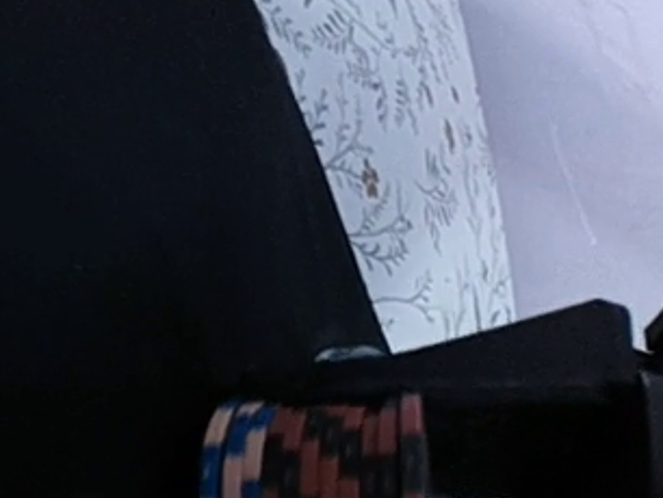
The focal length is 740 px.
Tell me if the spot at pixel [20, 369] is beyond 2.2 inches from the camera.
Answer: yes
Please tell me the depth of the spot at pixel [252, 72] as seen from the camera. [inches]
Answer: 6.8
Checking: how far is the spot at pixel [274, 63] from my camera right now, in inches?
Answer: 7.1
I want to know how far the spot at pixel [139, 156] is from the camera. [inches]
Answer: 5.2
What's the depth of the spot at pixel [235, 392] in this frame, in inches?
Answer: 5.6
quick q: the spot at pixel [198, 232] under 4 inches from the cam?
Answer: no
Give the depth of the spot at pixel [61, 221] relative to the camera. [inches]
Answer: 4.4
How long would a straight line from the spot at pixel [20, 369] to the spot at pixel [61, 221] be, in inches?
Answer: 1.0
